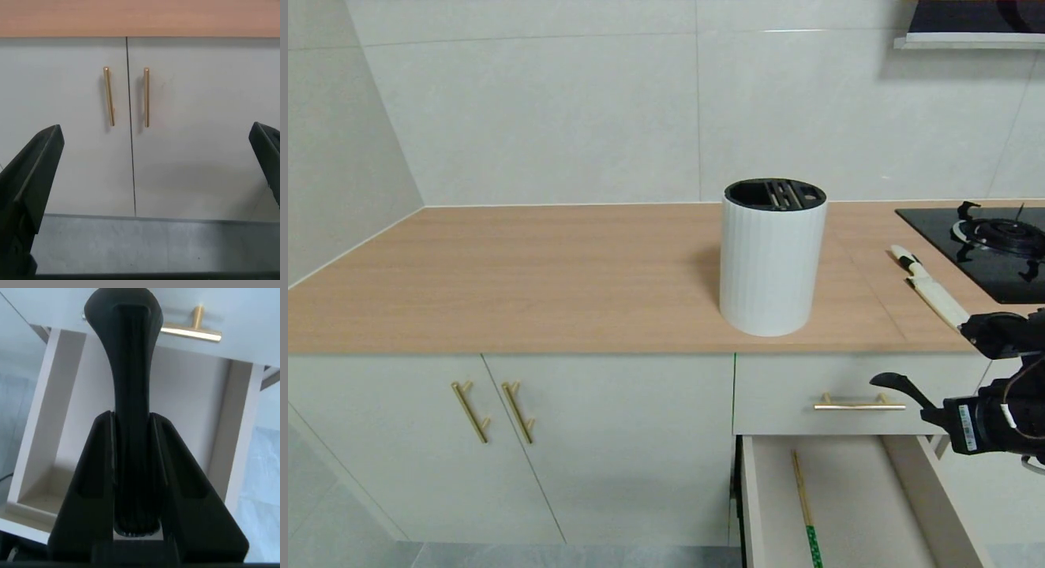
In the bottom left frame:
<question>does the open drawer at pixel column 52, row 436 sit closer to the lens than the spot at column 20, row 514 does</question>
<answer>No</answer>
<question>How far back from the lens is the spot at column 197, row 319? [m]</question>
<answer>0.309 m</answer>
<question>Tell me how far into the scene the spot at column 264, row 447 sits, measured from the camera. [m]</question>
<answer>0.932 m</answer>
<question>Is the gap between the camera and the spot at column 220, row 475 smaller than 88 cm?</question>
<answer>Yes</answer>
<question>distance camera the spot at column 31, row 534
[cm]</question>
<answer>36.9 cm</answer>
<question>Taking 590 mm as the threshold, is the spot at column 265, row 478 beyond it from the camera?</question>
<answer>Yes</answer>
